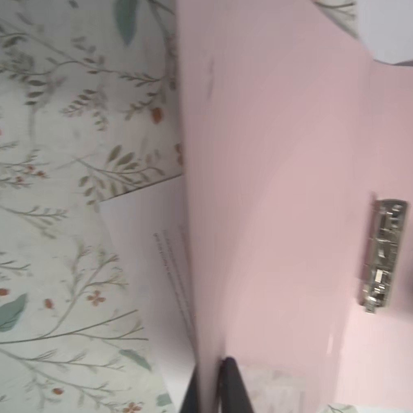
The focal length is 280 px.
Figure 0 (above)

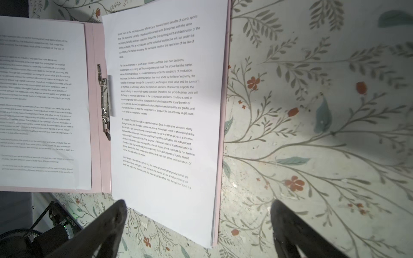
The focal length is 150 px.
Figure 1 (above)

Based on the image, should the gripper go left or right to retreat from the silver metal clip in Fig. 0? left
